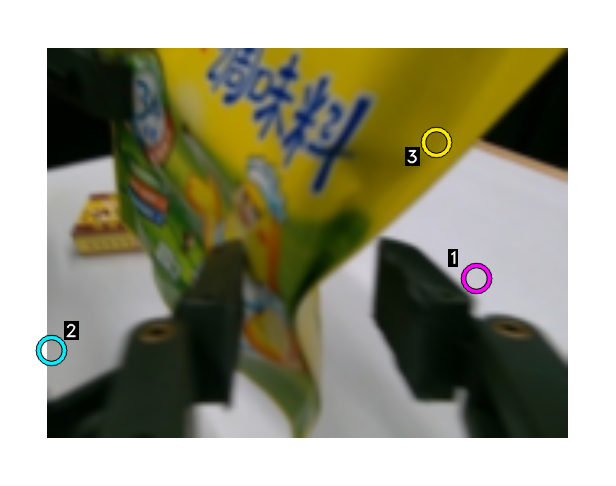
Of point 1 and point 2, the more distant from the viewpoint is point 1.
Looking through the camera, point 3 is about 2.8 inches away.
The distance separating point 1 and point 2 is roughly 11.3 inches.
